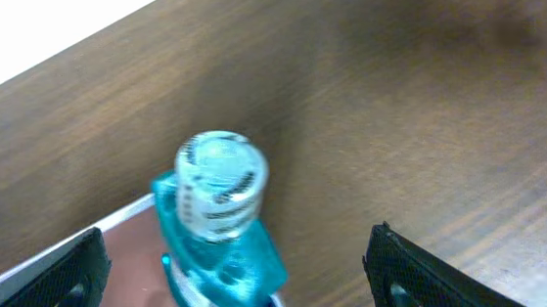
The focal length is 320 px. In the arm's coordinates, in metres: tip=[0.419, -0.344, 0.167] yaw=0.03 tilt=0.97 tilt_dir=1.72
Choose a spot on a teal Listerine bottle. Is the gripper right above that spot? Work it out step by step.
Teal Listerine bottle: at (222, 263)
Where the gripper would land: (253, 260)
Offset right in the picture ≈ -0.012 m
Offset up in the picture ≈ -0.002 m
Picture right, in the arm's axes = (cos(yaw), sin(yaw)) = (cos(0.03), sin(0.03)) = (1.000, 0.030)
Picture up, in the arm's axes = (-sin(yaw), cos(yaw)) = (-0.030, 1.000)
Move = offset right · picture right + offset up · picture up = -0.012 · (1.000, 0.030) + (-0.002) · (-0.030, 1.000) = (-0.012, -0.002) m
Goal = tip + move = (0.419, -0.344) + (-0.012, -0.002) = (0.407, -0.346) m
Length of the move = √((-0.012)² + (-0.002)²) = 0.012 m
Lined up (within 0.02 m)? 0.012 < 0.02, so yes
